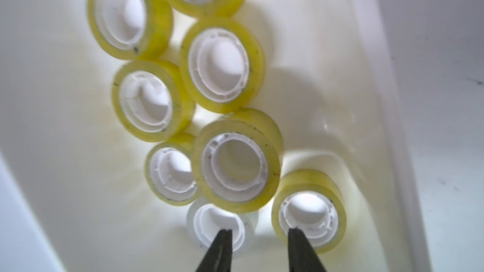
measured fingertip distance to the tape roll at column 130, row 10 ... 14.0 centimetres.
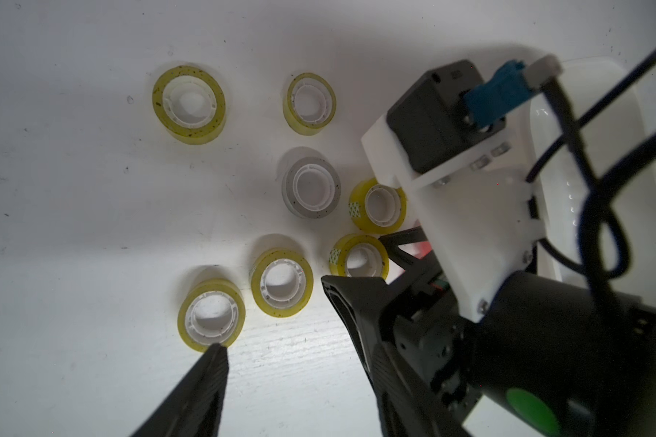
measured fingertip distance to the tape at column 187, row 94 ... 18.7 centimetres.
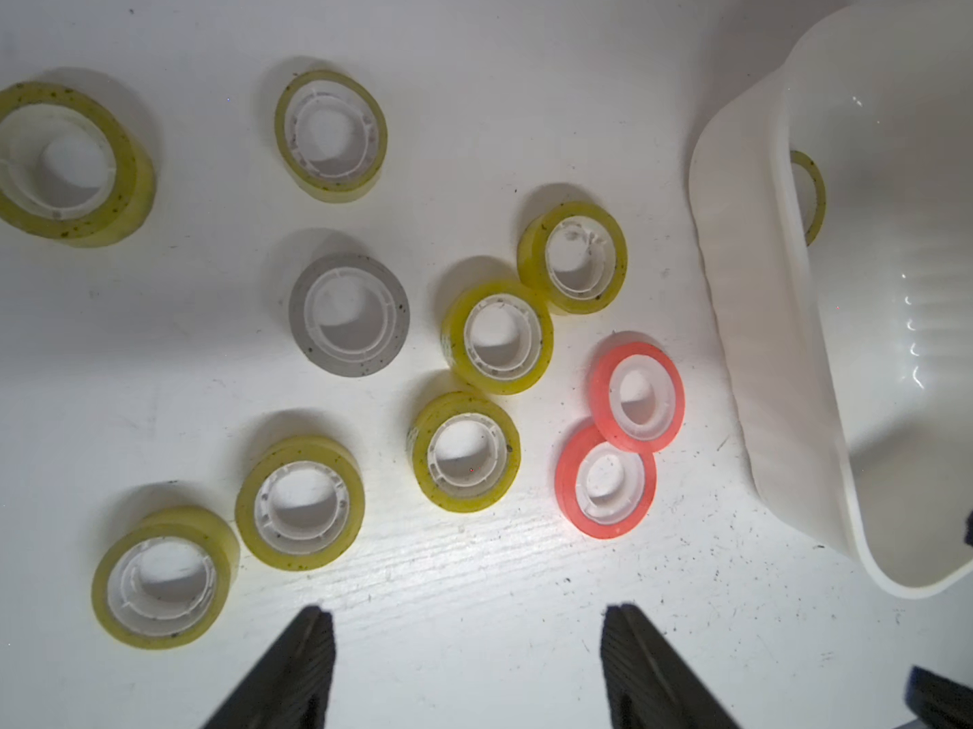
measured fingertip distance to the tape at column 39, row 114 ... 20.5 centimetres.
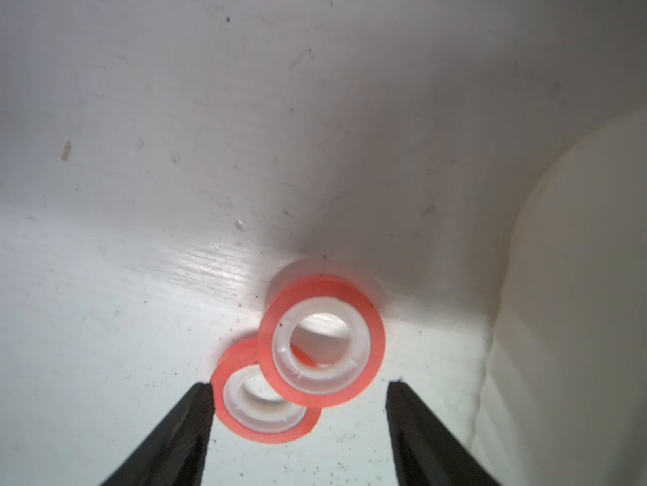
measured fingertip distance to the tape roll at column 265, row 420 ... 6.0 centimetres.
